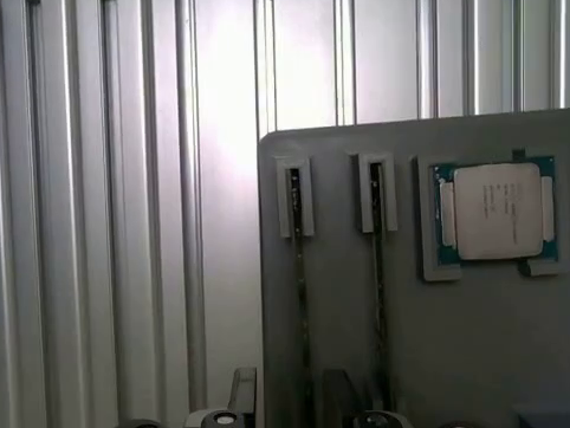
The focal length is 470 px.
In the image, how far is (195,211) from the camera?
0.240 meters

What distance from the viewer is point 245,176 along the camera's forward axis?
0.235m

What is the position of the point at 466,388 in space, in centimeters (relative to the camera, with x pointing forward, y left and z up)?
(23.3, -8.8, -8.5)

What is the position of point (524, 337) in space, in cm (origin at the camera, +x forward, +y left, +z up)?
(23.0, -11.5, -5.9)

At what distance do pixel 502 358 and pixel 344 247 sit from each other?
0.305 ft

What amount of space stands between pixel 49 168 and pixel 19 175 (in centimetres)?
1.7

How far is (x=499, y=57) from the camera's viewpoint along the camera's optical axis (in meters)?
0.231

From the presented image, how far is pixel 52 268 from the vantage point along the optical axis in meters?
0.240

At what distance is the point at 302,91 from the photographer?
0.763 feet

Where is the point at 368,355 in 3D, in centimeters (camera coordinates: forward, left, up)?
(23.1, -4.0, -6.9)

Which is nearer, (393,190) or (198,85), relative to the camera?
(393,190)

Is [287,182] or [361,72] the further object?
[361,72]

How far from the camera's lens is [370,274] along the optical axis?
22.9 cm

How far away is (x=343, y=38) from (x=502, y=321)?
0.518ft

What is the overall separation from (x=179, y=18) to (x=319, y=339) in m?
0.177

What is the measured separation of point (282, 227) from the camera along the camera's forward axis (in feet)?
0.681

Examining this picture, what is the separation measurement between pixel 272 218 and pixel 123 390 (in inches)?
4.84

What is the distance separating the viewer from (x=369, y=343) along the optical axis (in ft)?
0.758

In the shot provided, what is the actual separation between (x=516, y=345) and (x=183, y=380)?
16.6 cm

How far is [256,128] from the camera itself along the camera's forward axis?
23.4 cm
